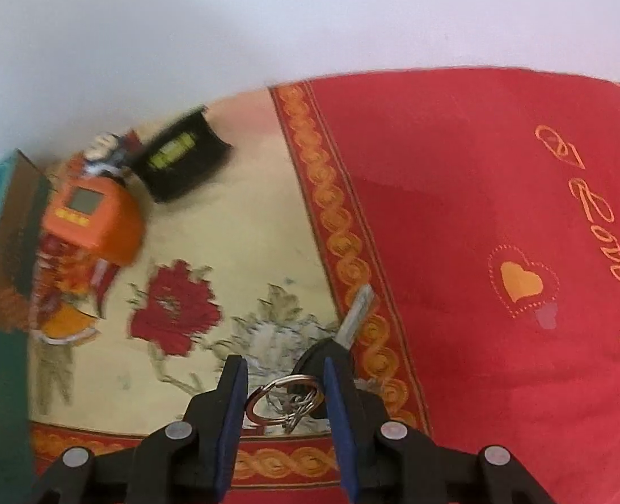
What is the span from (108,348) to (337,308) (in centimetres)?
14.5

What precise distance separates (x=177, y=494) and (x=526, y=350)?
184mm

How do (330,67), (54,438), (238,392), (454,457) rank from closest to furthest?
1. (454,457)
2. (238,392)
3. (54,438)
4. (330,67)

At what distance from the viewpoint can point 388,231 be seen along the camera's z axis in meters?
0.201

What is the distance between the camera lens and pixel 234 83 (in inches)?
10.59

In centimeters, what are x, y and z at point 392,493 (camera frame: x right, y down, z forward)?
(2.0, 5.4, 6.4)

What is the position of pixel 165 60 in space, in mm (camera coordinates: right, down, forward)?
(-113, -158, 235)

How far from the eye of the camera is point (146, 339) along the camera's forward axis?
188mm

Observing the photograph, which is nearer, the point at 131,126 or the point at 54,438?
the point at 54,438

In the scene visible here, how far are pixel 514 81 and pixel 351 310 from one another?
262mm

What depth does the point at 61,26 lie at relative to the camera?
0.567ft

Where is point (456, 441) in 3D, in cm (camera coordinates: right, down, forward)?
(7.7, 9.5, 14.9)

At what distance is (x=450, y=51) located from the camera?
25.6 cm

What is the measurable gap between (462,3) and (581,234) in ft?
0.672

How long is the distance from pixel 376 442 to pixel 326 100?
9.44 inches

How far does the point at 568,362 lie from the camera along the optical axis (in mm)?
156

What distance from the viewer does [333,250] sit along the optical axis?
0.200 meters

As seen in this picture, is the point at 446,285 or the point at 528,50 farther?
the point at 528,50

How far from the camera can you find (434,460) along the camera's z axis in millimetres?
66

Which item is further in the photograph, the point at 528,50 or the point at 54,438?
the point at 528,50

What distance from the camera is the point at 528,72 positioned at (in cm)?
25.8

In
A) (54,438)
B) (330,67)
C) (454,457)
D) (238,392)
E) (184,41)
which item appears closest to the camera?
(454,457)

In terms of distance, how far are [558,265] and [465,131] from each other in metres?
0.115
